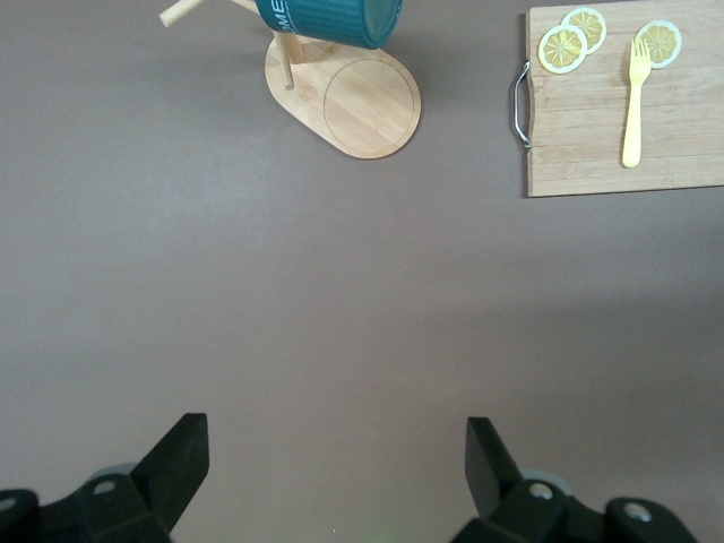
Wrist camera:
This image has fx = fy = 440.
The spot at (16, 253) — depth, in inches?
24
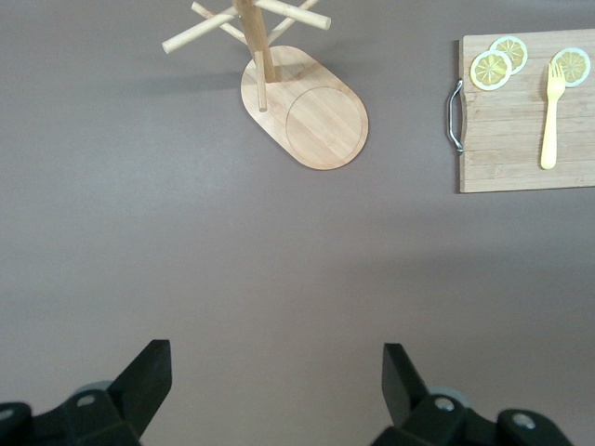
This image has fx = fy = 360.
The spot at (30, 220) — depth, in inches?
23
